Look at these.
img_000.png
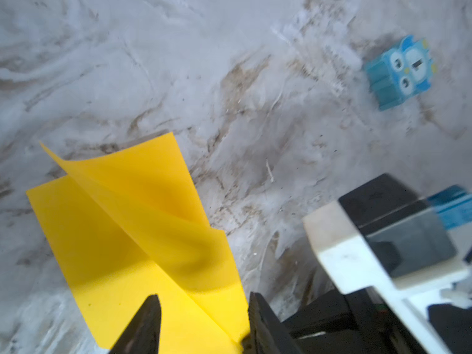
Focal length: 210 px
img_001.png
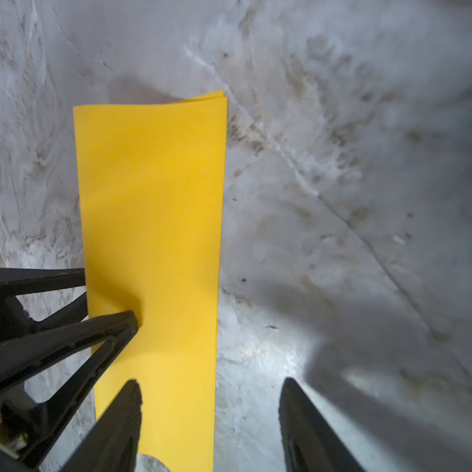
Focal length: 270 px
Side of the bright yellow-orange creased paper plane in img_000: left.
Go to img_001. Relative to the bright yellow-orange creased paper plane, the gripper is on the right.
